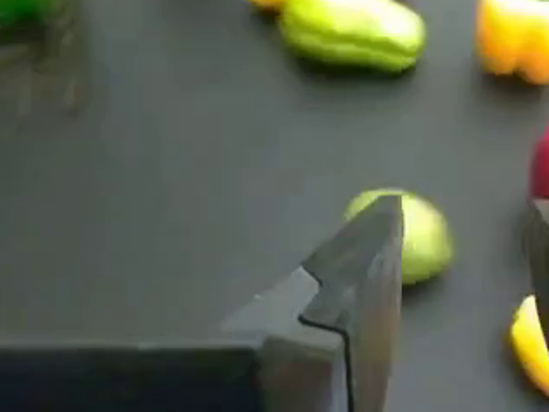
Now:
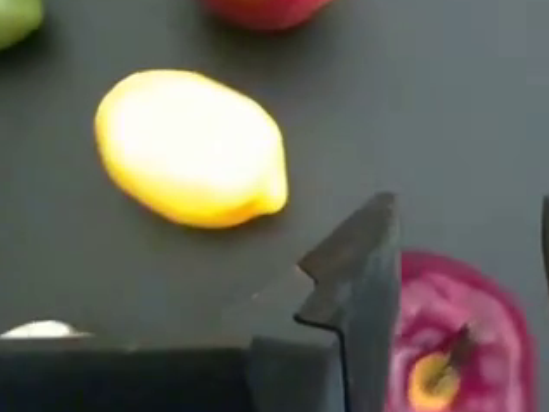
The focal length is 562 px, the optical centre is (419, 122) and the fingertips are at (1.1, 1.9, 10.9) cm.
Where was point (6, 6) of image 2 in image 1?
[435, 254]
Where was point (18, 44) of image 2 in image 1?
[431, 276]
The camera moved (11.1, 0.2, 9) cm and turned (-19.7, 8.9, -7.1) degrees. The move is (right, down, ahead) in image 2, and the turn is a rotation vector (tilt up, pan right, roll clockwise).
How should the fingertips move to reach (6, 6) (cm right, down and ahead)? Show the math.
Same point in image 1: (435, 254)
Lens distortion: small
Corrected for the turn = (435, 254) rotated by (19.7, -8.9, 7.1) degrees = (343, 54)
Disparity in x = 343 − 6 = 337 px
Pixels from centre = 343 − 419 = -76 px
Depth = (focal length × move right − pixels from centre × move ahead) / disparity = (562 × 11.1 − (-76) × 9) / 337 = (6238.2 − (-684)) / 337 = 6922.2 / 337 = 20.5 cm
Right of the camera ≈ -15.3 cm
Down from the camera ≈ -4.3 cm
Offset = (right, down, depth) − fingertips = (-15.3, -4.3, 20.5) − (1.1, 1.9, 10.9) = (-16.4, -6.2, 9.6) cm
If I closed now, would that point be between the fingertips? no
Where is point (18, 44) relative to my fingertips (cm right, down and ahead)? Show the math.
Same point in image 1: (431, 276)
Lens distortion: small
Corrected for the turn = (431, 276) rotated by (19.7, -8.9, 7.1) degrees = (337, 75)
Disparity in x = 337 − 18 = 319 px
Pixels from centre = 337 − 419 = -82 px
Depth = (focal length × move right − pixels from centre × move ahead) / disparity = (562 × 11.1 − (-82) × 9) / 319 = (6238.2 − (-738)) / 319 = 6976.2 / 319 = 21.9 cm
Right of the camera ≈ -15.8 cm
Down from the camera ≈ -3.1 cm
Offset = (right, down, depth) − fingertips = (-15.8, -3.1, 21.9) − (1.1, 1.9, 10.9) = (-16.9, -5.0, 11.0) cm
If I closed now, would that point be between the fingertips? no
